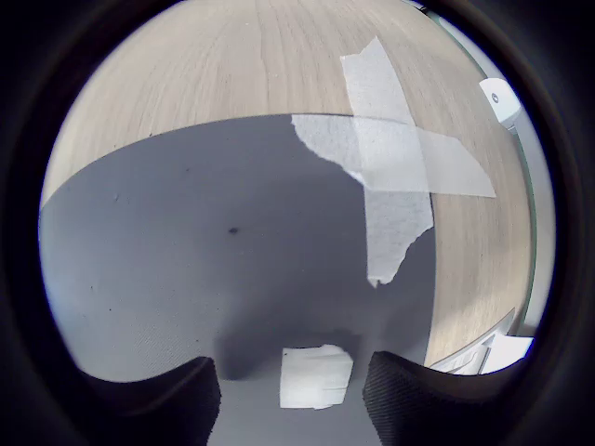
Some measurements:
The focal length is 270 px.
Can you tell how far the point at (315, 376) is from the camera?
85 millimetres
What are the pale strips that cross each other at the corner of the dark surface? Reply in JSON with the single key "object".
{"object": "tape"}
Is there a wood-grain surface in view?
Yes, a light wood-grain surface is in view.
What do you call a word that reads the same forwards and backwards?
A palindrome
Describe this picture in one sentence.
A fisheye view shows two dark gripper fingers on either side of a small white block on a dark grey mat, which is taped down to a light wood-grain surface.
What's the spatial distance between the spot at pixel (268, 419) and the point at (315, 376)?
36 millimetres
What is the depth value of the spot at pixel (138, 260)?
81 millimetres
